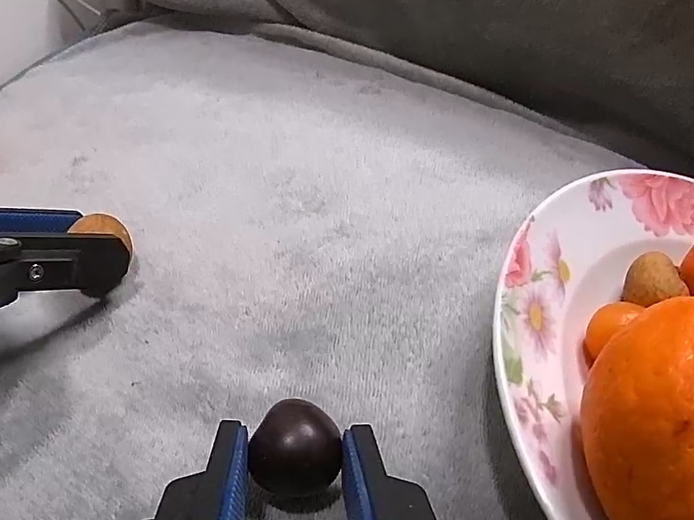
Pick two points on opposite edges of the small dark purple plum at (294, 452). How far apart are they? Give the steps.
Physical span ≈ 2.5 cm
Edge pixels: (294, 399), (294, 495)
Span in pixels = 495 - 399 = 96 px
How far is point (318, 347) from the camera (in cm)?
16.0
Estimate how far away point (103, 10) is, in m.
0.387
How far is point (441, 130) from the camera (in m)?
0.233
